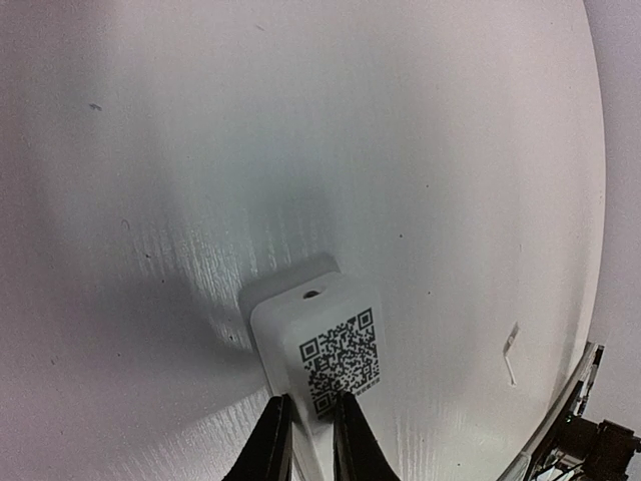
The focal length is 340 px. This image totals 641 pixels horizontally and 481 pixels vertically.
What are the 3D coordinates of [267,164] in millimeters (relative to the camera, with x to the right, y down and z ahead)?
(-12, -20, 95)

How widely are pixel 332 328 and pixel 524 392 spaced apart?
0.295 meters

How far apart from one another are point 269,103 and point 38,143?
0.209ft

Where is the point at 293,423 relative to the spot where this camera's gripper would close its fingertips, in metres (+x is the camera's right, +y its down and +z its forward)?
(-0.005, 0.003, -0.002)

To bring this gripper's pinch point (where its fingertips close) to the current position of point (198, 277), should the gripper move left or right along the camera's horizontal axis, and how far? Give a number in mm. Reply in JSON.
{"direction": "left", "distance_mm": 30}

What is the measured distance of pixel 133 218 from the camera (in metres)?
0.077

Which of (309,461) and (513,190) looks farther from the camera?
(513,190)

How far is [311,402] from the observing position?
0.287 ft

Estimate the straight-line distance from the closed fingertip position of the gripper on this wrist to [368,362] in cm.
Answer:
2.3

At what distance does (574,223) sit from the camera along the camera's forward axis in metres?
0.273

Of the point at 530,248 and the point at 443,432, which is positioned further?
the point at 530,248

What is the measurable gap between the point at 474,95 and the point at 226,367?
6.34 inches

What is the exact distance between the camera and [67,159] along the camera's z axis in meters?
0.066

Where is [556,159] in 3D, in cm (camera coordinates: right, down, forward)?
(20.0, -6.1, 22.4)

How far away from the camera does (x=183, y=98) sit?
8.0 cm

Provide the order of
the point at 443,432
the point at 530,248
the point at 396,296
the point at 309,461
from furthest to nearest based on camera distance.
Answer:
the point at 530,248 > the point at 443,432 > the point at 396,296 > the point at 309,461

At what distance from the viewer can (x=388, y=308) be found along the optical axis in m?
0.130

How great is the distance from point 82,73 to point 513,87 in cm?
21.6

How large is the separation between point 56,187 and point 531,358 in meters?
0.341

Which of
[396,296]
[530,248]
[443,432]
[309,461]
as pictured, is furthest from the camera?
[530,248]

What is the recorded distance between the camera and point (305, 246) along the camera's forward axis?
4.16 inches

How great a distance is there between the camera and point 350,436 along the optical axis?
0.227 ft

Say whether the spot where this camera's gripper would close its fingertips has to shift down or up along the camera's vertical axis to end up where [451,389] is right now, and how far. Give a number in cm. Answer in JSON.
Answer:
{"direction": "down", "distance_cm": 3.6}

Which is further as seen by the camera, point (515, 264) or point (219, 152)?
point (515, 264)

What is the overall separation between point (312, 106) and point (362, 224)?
0.142 feet

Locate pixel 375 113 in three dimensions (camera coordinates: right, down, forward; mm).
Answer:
(22, -43, 114)

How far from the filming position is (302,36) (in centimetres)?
9.5
